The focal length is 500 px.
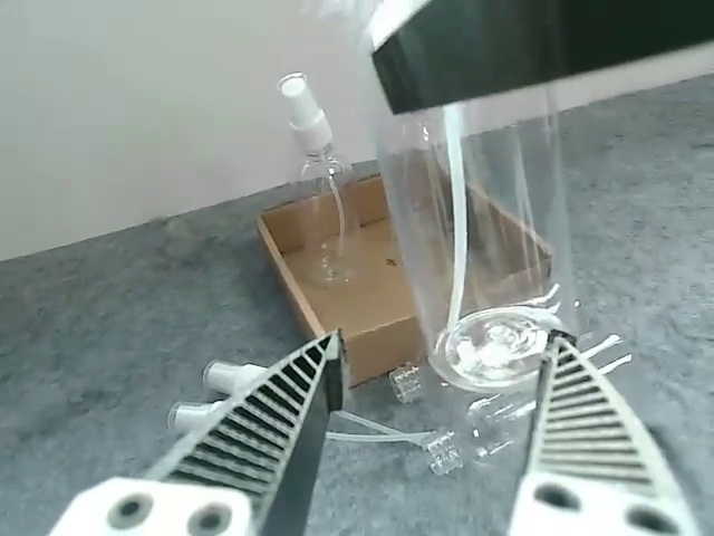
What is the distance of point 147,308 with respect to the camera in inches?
14.50

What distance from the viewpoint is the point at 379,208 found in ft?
1.313

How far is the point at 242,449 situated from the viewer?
92mm

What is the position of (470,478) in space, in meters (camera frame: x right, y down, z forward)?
(0.055, 0.101, 0.243)

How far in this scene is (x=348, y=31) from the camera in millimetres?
427

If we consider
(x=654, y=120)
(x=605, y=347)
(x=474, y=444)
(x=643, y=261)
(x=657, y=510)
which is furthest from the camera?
(x=654, y=120)

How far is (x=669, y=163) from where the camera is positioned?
43.4 cm

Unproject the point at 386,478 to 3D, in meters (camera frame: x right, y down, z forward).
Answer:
(0.015, 0.103, 0.248)

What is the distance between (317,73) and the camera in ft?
1.443

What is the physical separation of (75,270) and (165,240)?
74 mm

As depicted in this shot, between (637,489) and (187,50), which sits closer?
(637,489)

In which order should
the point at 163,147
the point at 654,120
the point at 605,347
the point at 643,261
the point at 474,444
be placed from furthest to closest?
the point at 654,120 > the point at 163,147 > the point at 643,261 > the point at 605,347 > the point at 474,444

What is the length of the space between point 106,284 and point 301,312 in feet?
0.634

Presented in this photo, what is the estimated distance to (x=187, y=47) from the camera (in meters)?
0.393

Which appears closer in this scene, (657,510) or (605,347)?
(657,510)

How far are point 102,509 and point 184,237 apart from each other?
1.260 feet

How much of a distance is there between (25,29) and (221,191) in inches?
7.35

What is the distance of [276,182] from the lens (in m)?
0.485

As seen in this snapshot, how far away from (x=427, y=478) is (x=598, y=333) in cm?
13.8

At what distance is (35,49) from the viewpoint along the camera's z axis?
35.9cm

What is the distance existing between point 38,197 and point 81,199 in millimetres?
32

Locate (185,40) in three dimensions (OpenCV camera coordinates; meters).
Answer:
(-0.132, -0.176, 0.390)
